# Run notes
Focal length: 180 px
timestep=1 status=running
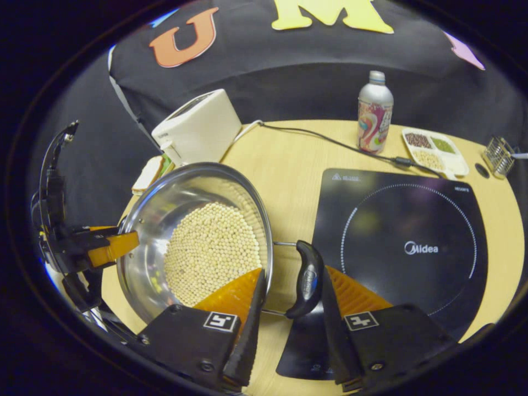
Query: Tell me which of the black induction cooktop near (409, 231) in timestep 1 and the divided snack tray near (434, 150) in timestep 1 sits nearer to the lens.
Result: The black induction cooktop.
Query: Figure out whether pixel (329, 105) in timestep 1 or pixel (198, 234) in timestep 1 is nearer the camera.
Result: Pixel (198, 234) in timestep 1.
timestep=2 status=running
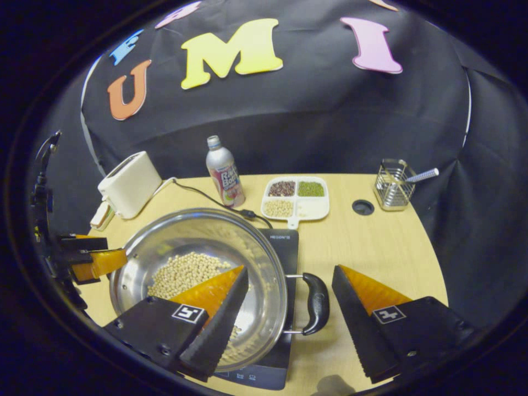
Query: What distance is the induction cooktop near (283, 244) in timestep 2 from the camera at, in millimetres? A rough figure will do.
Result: 287 millimeters.
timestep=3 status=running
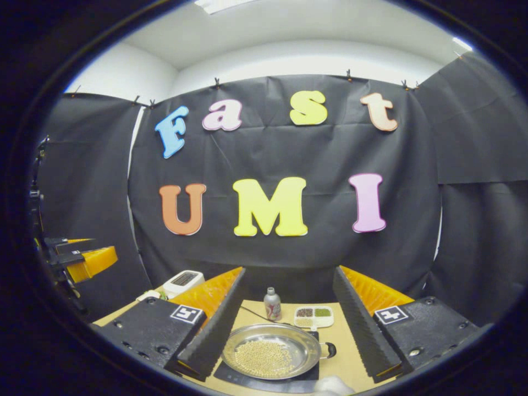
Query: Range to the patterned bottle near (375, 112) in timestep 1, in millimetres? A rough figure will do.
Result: 240 millimeters.
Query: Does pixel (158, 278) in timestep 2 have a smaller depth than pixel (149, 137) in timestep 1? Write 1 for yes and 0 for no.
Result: 1
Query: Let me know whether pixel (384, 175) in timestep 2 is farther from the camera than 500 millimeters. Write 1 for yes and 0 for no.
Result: 0
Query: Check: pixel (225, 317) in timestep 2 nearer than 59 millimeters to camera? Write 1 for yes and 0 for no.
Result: 0
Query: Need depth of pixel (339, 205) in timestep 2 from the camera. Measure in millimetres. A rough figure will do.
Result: 392 millimeters.
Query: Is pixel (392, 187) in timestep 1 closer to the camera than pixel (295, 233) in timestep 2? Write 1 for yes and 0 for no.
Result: 1
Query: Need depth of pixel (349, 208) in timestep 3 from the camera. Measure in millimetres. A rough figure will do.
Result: 746 millimeters.
